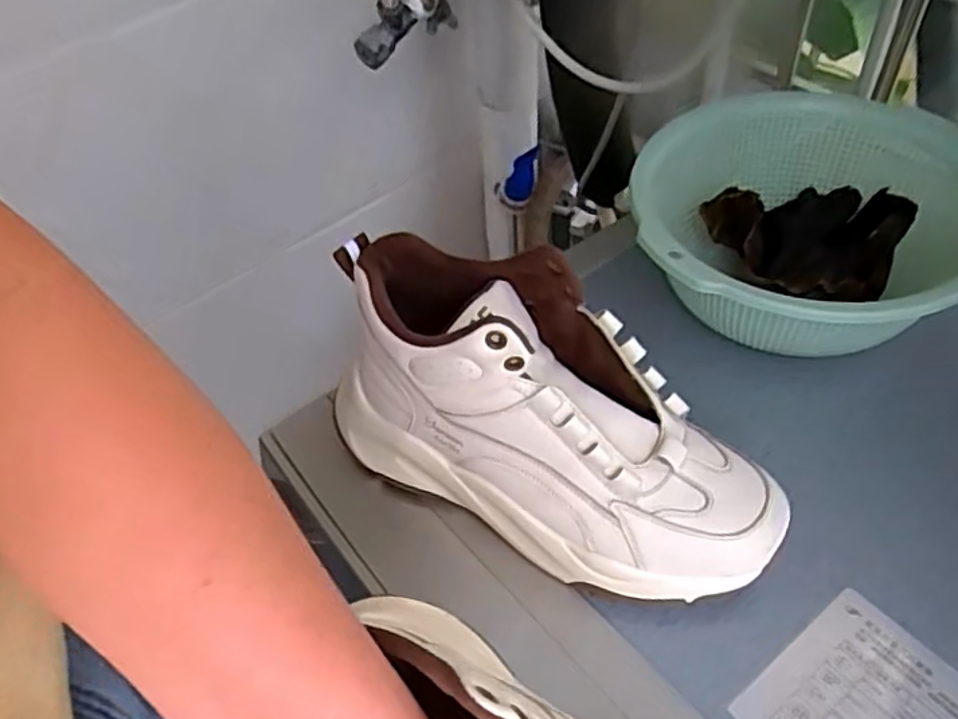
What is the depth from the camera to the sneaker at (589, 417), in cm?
40.1
